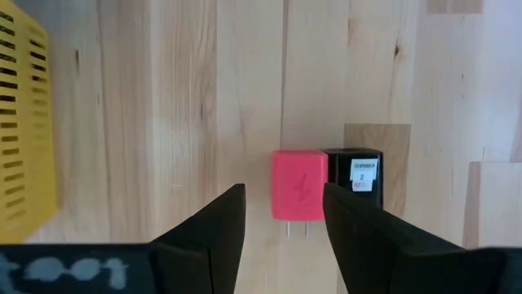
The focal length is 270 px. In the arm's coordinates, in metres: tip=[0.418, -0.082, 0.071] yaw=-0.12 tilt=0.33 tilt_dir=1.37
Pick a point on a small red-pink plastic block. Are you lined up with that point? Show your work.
Small red-pink plastic block: pixel (298, 185)
Going straight down, the gripper lands at: (278, 181)
Error right in the image ≈ 0.010 m
Error up in the image ≈ -0.003 m
Image right, in the arm's axes = (cos(yaw), sin(yaw)) = (cos(-0.12), sin(-0.12)) = (0.993, -0.120)
Image up, in the arm's axes = (-sin(yaw), cos(yaw)) = (0.120, 0.993)
Move = error right × image right + error up × image up = 0.010 × (0.993, -0.120) + (-0.003) × (0.120, 0.993) = (0.010, -0.004) m
Goal = tip + move = (0.418, -0.082) + (0.010, -0.004) = (0.428, -0.086) m
Distance to move = √(0.010² + (-0.004)²) = 0.011 m
Lined up (within 0.02 m)? 0.011 < 0.02, so yes
